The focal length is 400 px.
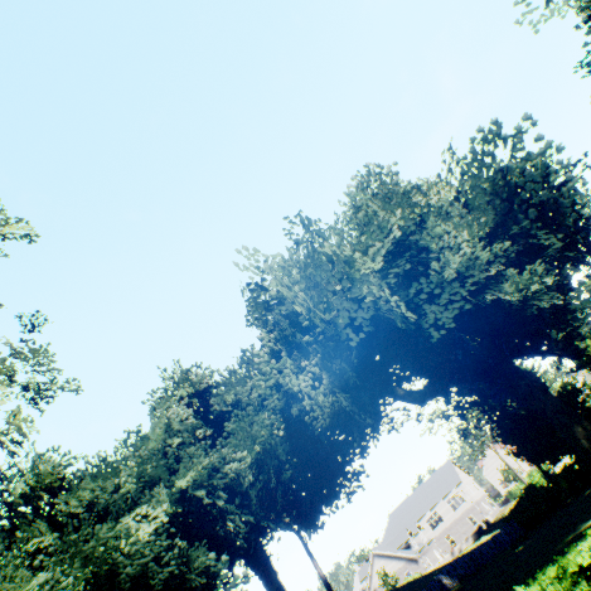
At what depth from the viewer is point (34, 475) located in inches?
1119

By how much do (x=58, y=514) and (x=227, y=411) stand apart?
16161mm

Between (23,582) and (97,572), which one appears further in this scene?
(23,582)

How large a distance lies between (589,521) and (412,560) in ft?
145

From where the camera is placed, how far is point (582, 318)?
26523 millimetres

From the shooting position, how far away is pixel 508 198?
21.2 meters

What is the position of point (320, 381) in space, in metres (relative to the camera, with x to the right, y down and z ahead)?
(1.66, 5.60, 25.50)

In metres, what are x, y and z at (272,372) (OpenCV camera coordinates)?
(-1.33, 4.74, 24.11)

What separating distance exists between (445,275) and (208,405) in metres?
31.9

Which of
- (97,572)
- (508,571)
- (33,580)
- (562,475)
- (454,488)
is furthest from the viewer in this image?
(454,488)

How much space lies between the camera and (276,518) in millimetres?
35789

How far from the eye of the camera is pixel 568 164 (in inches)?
831

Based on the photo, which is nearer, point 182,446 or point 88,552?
point 88,552

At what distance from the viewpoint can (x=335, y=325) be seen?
19.1 m

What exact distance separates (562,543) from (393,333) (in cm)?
1473

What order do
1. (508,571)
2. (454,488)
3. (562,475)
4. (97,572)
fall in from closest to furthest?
(97,572)
(508,571)
(562,475)
(454,488)

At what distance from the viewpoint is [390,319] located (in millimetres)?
19382

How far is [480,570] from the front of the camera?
27939 mm

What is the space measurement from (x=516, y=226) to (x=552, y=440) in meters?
31.5

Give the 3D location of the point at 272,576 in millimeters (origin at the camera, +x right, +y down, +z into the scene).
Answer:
(-2154, 27175, 36833)

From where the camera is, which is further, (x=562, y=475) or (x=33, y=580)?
(x=562, y=475)

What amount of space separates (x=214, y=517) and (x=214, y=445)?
10347mm

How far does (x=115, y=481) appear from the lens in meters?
33.1
